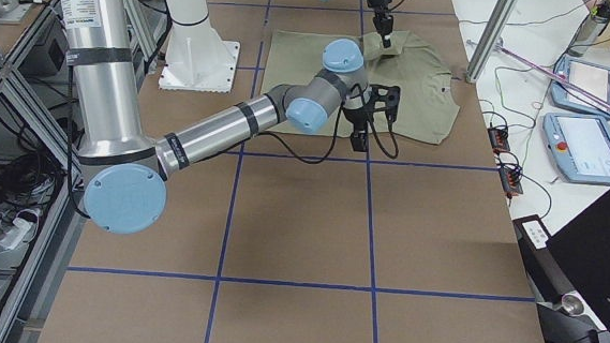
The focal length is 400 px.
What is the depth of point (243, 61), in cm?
150.9
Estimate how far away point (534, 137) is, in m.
1.430
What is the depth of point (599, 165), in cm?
132.2
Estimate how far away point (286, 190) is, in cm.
117.6
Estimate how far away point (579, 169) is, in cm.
131.1
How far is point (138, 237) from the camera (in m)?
1.087
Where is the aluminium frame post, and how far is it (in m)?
(472, 69), 1.383 m
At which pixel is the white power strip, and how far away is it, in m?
(11, 239), 1.842 m
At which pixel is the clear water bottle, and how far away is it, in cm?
(598, 17), 155.6 cm
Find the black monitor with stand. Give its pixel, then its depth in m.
(583, 280), 0.926 m
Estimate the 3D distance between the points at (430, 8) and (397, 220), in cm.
106.8
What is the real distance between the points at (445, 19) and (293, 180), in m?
1.028
